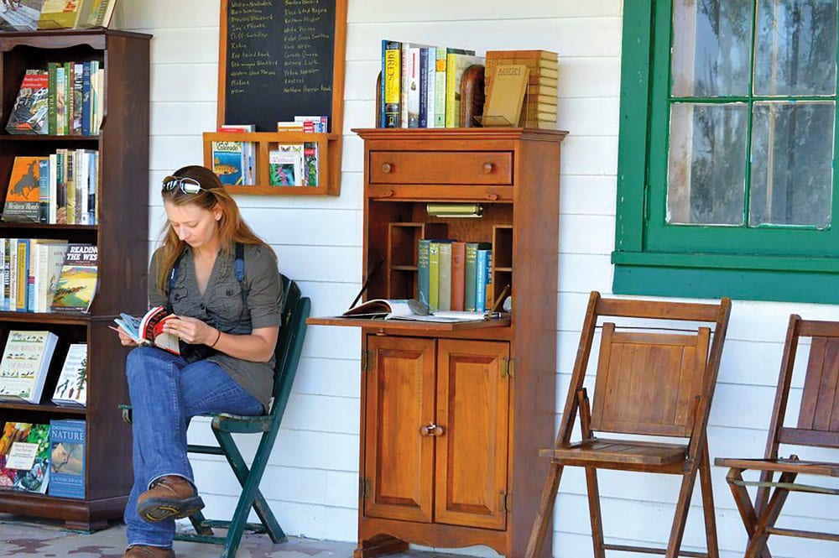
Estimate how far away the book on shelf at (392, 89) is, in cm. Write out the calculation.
Edges: (392, 41), (390, 127)
Actual size ≈ 31.9 cm
Size in the image = √((392 − 390)² + (127 − 41)²) = 86 px
Focal length ≈ 1990 px
Distance from the camera = focal length × actual size ÷ size in the image = 1990 × 31.9 ÷ 86 = 738.2 cm
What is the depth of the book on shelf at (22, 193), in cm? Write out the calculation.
Edges: (25, 156), (25, 222)
Actual size ≈ 28.3 cm
Size in the image = 222 − 156 = 66 px
Distance from the camera = focal length × actual size ÷ size in the image = 1990 × 28.3 ÷ 66 = 853.3 cm
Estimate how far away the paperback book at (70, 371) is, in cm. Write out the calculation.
Edges: (74, 343), (69, 406)
Actual size ≈ 26.3 cm
Size in the image = √((74 − 69)² + (406 − 343)²) = 63 px
Distance from the camera = focal length × actual size ÷ size in the image = 1990 × 26.3 ÷ 63 = 830.7 cm
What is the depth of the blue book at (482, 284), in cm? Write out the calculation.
Edges: (484, 249), (482, 312)
Actual size ≈ 23.5 cm
Size in the image = √((484 − 482)² + (312 − 249)²) = 63 px
Distance from the camera = focal length × actual size ÷ size in the image = 1990 × 23.5 ÷ 63 = 742.3 cm
